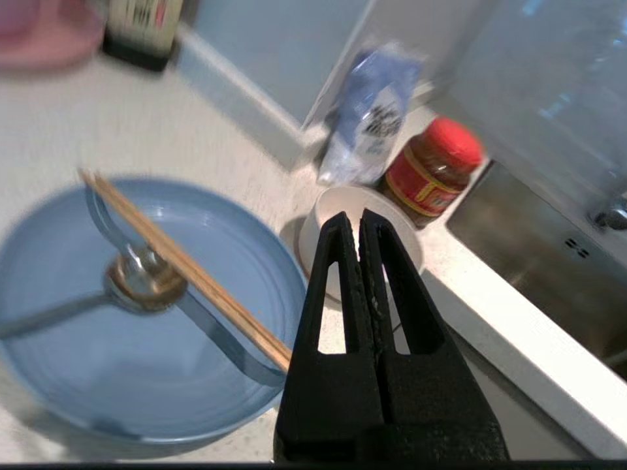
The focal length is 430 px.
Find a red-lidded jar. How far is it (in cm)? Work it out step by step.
Pixel: (435, 166)
Edges: (405, 144), (460, 194)
Span in pixels = √((460 - 405)² + (194 - 144)²) = 74 px
True span ≈ 8.4 cm
Depth = focal length × true span / span in pixels = 430 × 8.4 / 74 = 48.8 cm
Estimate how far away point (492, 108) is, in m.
1.00
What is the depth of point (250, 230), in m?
0.35
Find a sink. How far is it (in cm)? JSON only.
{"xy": [562, 261], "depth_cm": 88.7}
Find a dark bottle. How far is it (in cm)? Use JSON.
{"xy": [141, 29], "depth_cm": 45.2}
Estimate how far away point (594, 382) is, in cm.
47.6
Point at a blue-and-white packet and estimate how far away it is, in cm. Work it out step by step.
Pixel: (369, 120)
Edges: (337, 108), (402, 127)
Span in pixels = √((402 - 337)² + (127 - 108)²) = 68 px
True span ≈ 8.0 cm
Depth = focal length × true span / span in pixels = 430 × 8.0 / 68 = 50.6 cm
